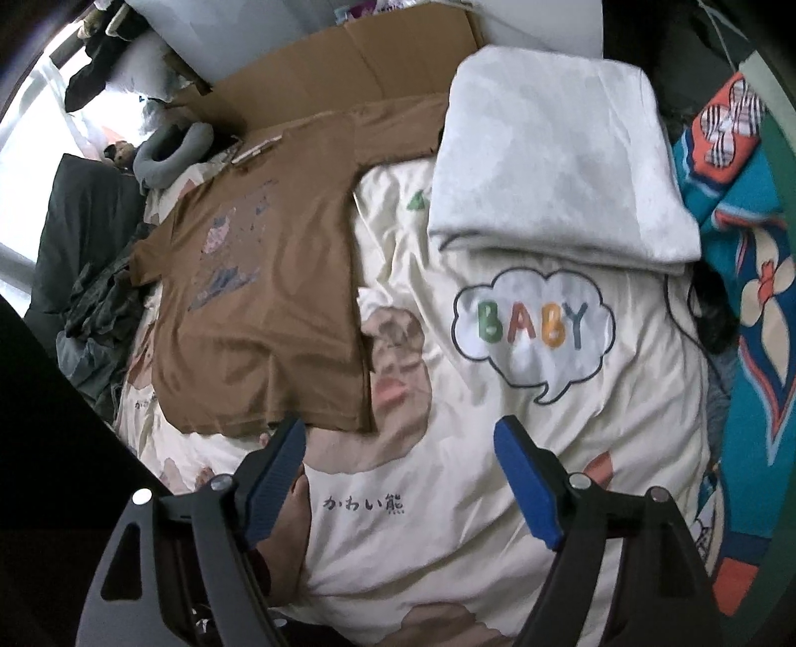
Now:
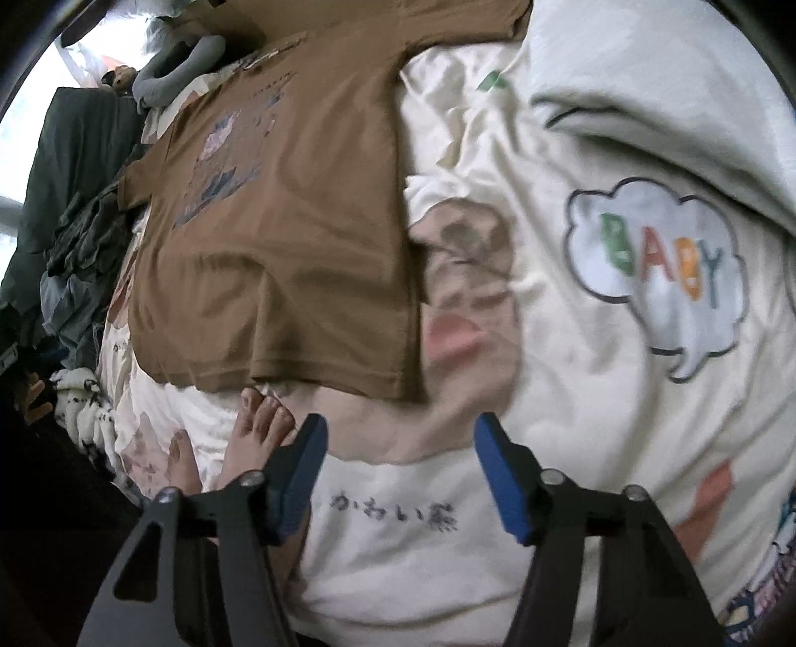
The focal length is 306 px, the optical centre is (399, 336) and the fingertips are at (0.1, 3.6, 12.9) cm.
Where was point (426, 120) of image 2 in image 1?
[370, 241]
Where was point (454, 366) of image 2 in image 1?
[391, 407]
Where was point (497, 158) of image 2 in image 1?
[413, 273]
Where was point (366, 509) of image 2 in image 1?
[347, 505]
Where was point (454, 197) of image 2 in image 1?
[385, 306]
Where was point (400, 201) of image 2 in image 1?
[354, 307]
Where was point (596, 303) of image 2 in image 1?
[471, 364]
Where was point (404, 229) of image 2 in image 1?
[357, 326]
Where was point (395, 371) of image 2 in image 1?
[356, 413]
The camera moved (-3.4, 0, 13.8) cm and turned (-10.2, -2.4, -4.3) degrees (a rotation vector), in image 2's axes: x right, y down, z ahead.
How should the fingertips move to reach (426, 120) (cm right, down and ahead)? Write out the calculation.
In image 1: (370, 241)
Lens distortion: too large to triangulate
Estimated depth: about 22.2 cm
Right of the camera: about 2.5 cm
Down from the camera: about -19.3 cm
Offset = (right, down, depth) - fingertips = (2.5, -19.3, 22.2) - (0.1, 3.6, 12.9) = (2.4, -22.9, 9.3) cm
Would the fingertips close on that exact spot? no
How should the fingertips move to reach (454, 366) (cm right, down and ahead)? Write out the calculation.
In image 1: (391, 407)
Lens distortion: small
Corrected for the turn = (391, 407) rotated by (10.2, 2.4, 4.3) degrees = (401, 351)
Shift in x = 401 - 454 = -53 px
Pixels from centre = 401 - 399 = 2 px
Depth = (focal length * move right - pixels from centre * move ahead) / shift = (306 * (-3.4) - 2 * 13.8) / (-53) = (-1040.4 - 27.6) / (-53) = -1068 / (-53) = 20.2 cm
Right of the camera = (x - centre x) * depth / focal length = (454 - 399) * 20.2 / 306 = 3.6 cm
Down from the camera = (y - centre y) * depth / focal length = (366 - 336) * 20.2 / 306 = 2.0 cm
Offset = (right, down, depth) - fingertips = (3.6, 2.0, 20.2) - (0.1, 3.6, 12.9) = (3.5, -1.6, 7.3) cm
Would the fingertips close on that exact spot? no
